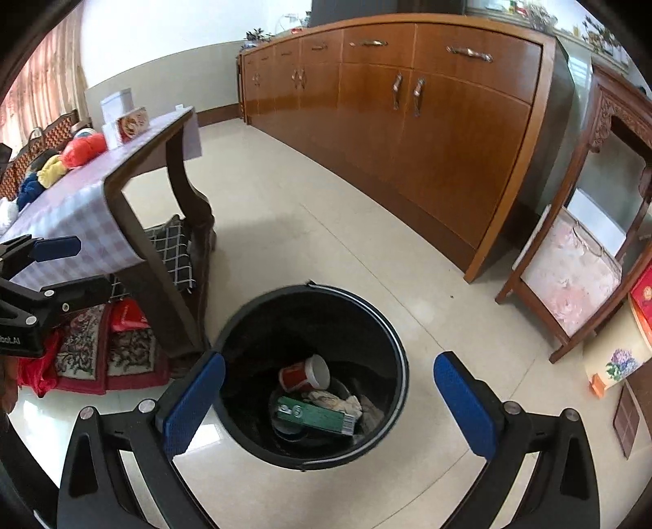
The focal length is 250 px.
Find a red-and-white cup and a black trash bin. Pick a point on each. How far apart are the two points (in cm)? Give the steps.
Red-and-white cup: pixel (306, 375), depth ≈ 42.8 cm
Black trash bin: pixel (286, 326), depth ≈ 39.5 cm
Difference in the image plane ≈ 10.2 cm
Depth difference = 42.8 − 39.5 = 3.3 cm
Straight-line distance = √(difference in the image plane² + depth difference²) = √(10.2² + 3.3²) = 10.7 cm
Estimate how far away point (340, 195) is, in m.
1.00
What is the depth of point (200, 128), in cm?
205.5
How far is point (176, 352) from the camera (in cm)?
38.0
